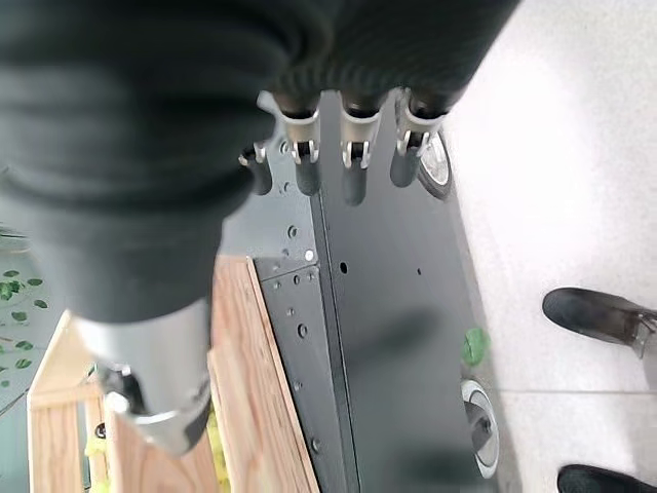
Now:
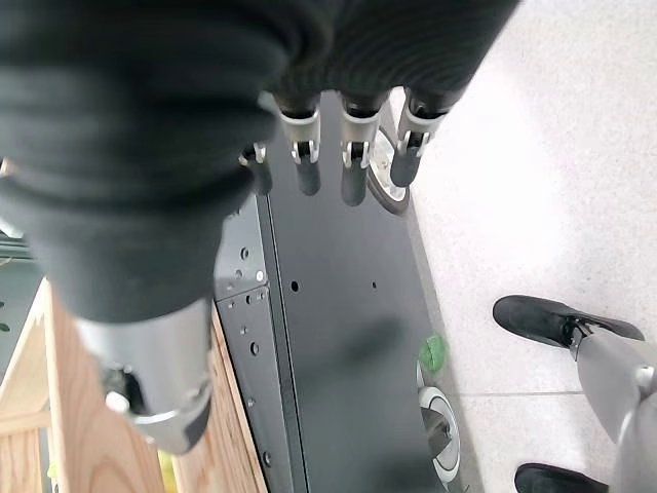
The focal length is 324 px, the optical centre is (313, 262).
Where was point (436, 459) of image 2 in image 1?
[477, 454]
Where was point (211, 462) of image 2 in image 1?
[261, 445]
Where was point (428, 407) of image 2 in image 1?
[469, 400]
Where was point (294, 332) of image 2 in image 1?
[343, 315]
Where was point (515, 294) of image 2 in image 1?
[569, 286]
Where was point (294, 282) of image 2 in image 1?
[343, 264]
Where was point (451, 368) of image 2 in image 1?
[491, 362]
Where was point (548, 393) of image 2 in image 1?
[600, 393]
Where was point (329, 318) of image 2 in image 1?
[376, 303]
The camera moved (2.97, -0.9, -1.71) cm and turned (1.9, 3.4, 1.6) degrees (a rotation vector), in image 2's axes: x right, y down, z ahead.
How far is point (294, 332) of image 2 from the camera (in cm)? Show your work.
Match in image 1: (343, 315)
Lens distortion: small
Corrected for the turn = (343, 315) rotated by (-1.9, -3.4, -1.6) degrees = (325, 325)
Parallax in x = 325 − 294 = 31 px
Pixels from centre = 325 − 313 = 12 px
Depth = (focal length × move right − pixels from centre × move ahead) / parallax = (324 × 2.97 − 12 × (-1.71)) / 31 = (962.28 − (-20.52)) / 31 = 982.8 / 31 = 31.7 cm
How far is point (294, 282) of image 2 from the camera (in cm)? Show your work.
Match in image 1: (343, 264)
Lens distortion: small
Corrected for the turn = (343, 264) rotated by (-1.9, -3.4, -1.6) degrees = (324, 274)
Parallax in x = 324 − 294 = 30 px
Pixels from centre = 324 − 313 = 11 px
Depth = (focal length × move right − pixels from centre × move ahead) / parallax = (324 × 2.97 − 11 × (-1.71)) / 30 = (962.28 − (-18.81)) / 30 = 981.09 / 30 = 32.7 cm
